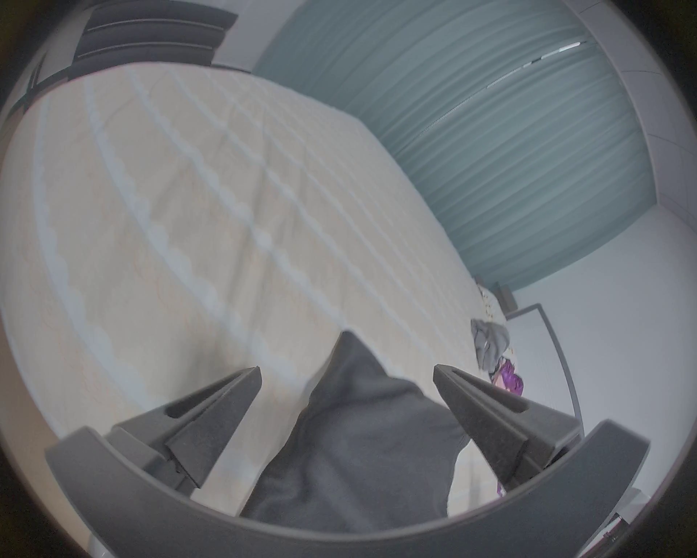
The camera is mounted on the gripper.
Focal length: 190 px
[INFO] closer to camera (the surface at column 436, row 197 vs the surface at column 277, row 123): surface at column 277, row 123
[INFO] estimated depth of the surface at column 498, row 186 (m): 1.110
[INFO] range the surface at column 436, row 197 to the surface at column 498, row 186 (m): 0.511
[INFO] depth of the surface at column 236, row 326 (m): 0.123
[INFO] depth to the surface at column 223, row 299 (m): 0.123
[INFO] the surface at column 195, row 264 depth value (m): 0.115
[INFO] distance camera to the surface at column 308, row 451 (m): 0.100
